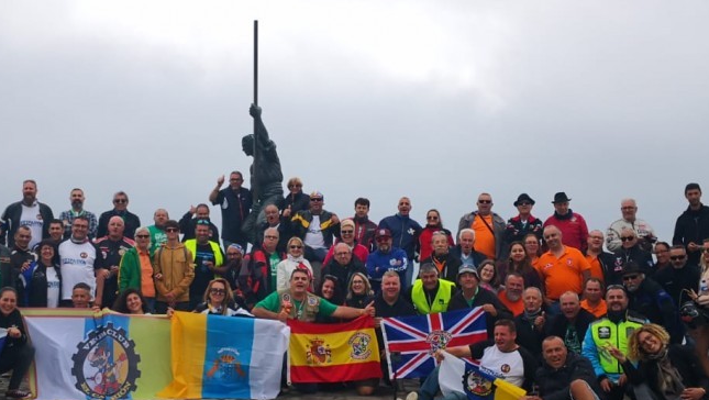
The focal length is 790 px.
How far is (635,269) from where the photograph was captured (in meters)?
9.67

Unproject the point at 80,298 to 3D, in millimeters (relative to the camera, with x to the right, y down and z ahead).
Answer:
(-3630, 1305, 10151)

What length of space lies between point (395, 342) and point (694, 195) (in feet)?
16.2

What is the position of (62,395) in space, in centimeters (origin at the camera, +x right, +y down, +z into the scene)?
(-360, 240, 936)

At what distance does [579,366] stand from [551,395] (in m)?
0.39

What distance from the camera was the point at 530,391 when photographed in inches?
341

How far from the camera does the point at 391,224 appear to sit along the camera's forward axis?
40.8 feet

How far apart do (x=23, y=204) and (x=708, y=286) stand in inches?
378

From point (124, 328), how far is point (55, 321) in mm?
870

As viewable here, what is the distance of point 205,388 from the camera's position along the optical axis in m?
9.86

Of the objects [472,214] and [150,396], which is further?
[472,214]

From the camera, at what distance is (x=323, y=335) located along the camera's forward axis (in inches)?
403

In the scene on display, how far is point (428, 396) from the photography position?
8.88m

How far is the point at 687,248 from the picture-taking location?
36.9ft

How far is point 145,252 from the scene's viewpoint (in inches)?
423

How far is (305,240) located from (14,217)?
4.43 m

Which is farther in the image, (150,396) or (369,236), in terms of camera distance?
(369,236)

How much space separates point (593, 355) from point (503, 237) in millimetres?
3601

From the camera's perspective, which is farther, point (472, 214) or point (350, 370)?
point (472, 214)

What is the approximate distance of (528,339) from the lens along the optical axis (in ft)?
29.9

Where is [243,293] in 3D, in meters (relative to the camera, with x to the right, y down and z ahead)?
(-1.61, 1.37, 11.26)
